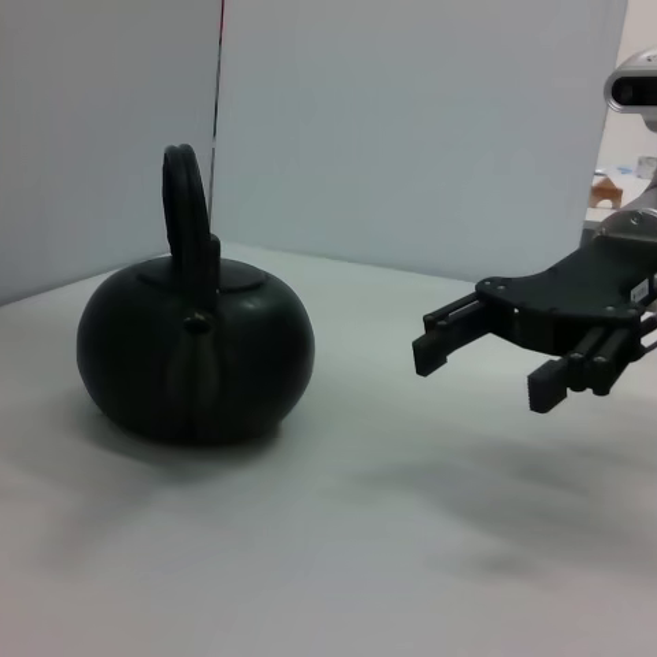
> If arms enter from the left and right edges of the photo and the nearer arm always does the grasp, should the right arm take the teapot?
no
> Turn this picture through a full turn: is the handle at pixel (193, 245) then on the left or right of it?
left
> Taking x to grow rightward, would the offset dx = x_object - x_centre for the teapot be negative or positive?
negative
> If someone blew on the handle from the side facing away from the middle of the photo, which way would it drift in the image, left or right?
right
